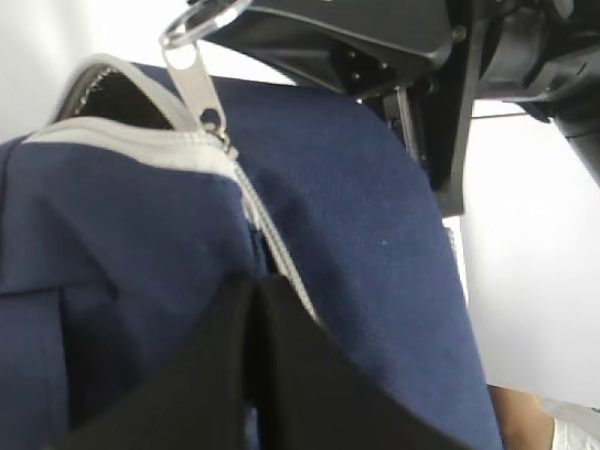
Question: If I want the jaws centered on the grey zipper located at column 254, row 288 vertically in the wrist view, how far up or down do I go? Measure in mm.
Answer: Up by 20 mm.

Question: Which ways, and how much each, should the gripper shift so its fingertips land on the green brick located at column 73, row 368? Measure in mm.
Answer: I don't see the green brick anywhere in the frame.

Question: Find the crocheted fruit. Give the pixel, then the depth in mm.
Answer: I can't answer that: there isn't a crocheted fruit in the photo.

